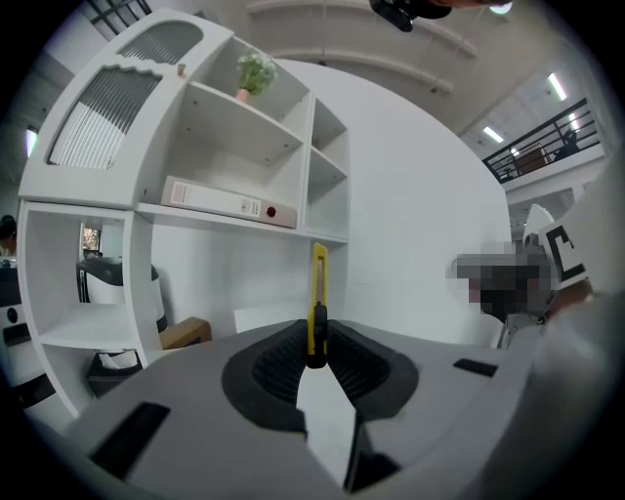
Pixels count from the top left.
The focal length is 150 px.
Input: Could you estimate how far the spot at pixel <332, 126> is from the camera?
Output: 0.647 metres
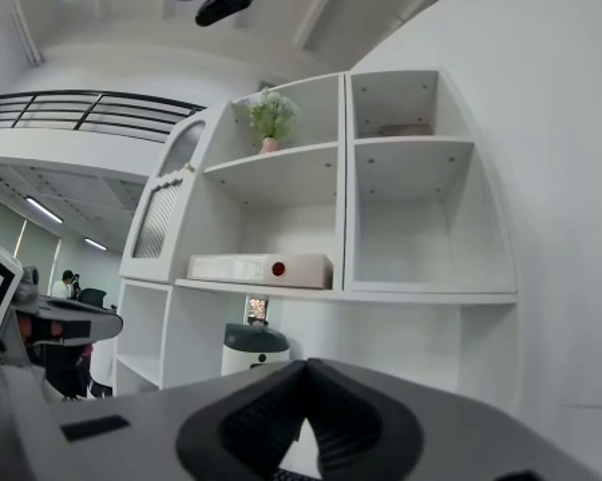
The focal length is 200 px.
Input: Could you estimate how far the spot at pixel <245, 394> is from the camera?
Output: 0.065 metres
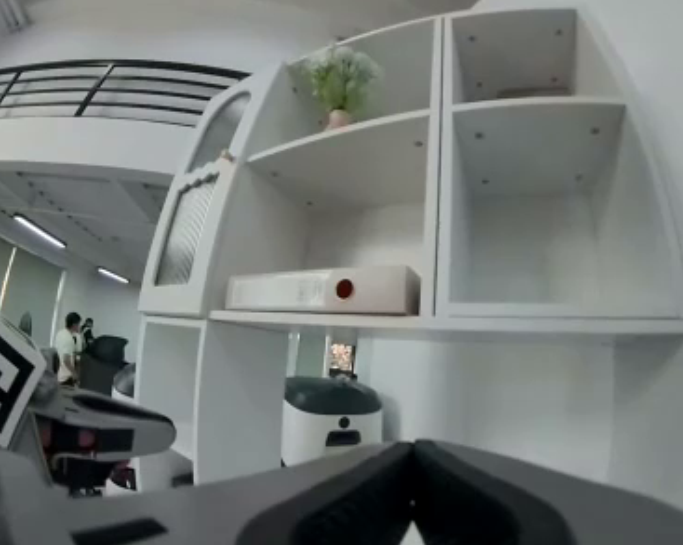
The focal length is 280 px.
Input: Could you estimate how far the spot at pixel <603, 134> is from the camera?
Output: 0.290 metres
